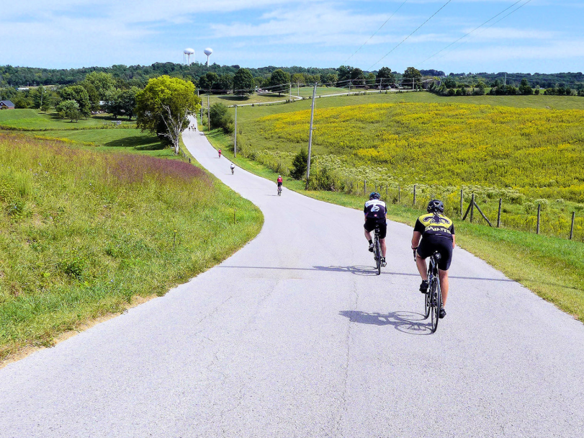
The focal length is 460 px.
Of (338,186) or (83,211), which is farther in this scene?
(338,186)

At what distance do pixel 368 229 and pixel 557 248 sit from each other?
29.5ft

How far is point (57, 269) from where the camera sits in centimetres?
802

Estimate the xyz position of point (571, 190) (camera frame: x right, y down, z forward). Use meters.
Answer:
(21.36, -2.18, 34.58)

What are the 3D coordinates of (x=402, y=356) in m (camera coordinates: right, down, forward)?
(1.31, 1.63, 5.41)

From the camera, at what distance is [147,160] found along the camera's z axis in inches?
736

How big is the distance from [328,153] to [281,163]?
8.96 meters

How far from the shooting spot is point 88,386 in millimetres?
4300

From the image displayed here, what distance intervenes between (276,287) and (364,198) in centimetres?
2581

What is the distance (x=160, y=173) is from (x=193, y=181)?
307 cm

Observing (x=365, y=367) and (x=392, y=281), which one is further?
(x=392, y=281)

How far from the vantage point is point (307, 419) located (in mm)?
3864

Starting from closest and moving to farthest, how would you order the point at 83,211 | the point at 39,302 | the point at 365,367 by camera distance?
the point at 365,367
the point at 39,302
the point at 83,211

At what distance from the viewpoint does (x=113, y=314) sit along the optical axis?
6.69m

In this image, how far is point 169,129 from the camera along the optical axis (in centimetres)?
6338

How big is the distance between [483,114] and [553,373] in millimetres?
74150

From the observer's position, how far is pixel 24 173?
1047cm

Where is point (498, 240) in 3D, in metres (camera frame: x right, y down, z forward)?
(8.08, 0.83, 17.73)

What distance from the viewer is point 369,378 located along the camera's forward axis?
473 cm

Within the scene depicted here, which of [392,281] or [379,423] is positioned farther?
[392,281]

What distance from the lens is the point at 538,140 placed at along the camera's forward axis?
50865mm

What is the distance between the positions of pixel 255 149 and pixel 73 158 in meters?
54.5

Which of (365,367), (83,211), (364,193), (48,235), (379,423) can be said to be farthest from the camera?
(364,193)
